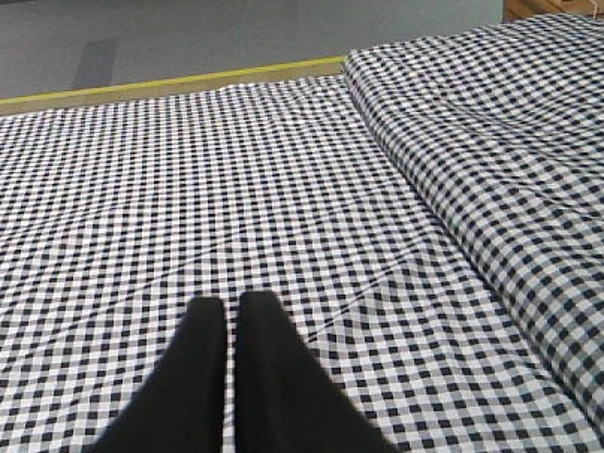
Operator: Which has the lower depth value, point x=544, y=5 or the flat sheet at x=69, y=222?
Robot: the flat sheet at x=69, y=222
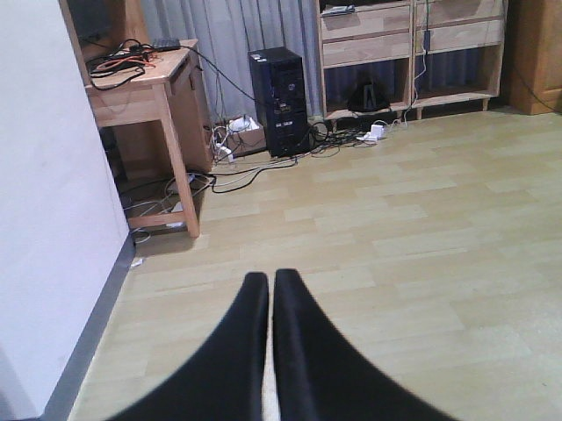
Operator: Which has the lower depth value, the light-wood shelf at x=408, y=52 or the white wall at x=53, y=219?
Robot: the white wall
